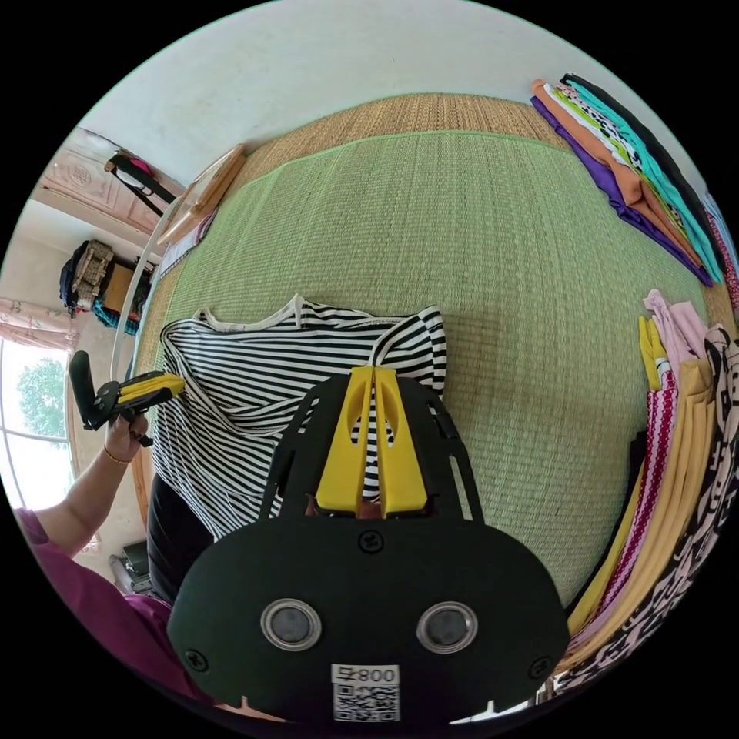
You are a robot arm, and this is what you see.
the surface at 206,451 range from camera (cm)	30
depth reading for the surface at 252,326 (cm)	30
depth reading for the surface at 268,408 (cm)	26
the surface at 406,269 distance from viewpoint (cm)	23
